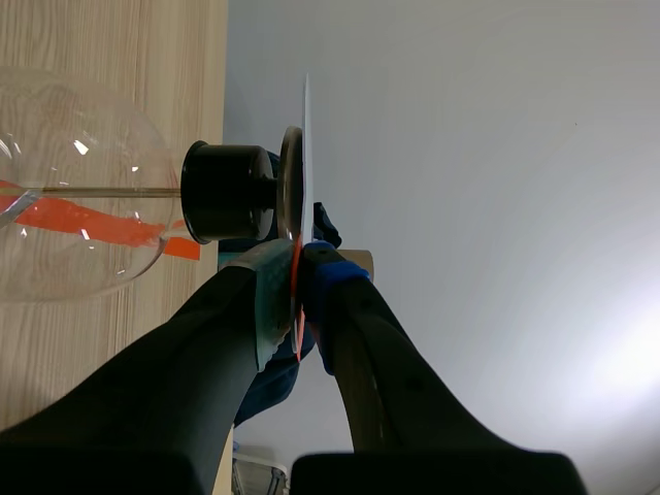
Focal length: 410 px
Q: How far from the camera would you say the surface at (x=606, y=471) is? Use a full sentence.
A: The image puts the surface at (x=606, y=471) at a depth of 194.2 cm.
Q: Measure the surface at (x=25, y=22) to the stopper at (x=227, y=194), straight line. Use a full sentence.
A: The surface at (x=25, y=22) and the stopper at (x=227, y=194) sit about 18.3 cm from each other.
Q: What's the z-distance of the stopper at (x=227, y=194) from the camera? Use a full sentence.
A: The camera is separated from the stopper at (x=227, y=194) by 14.0 cm.
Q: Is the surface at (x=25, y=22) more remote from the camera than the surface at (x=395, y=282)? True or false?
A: False
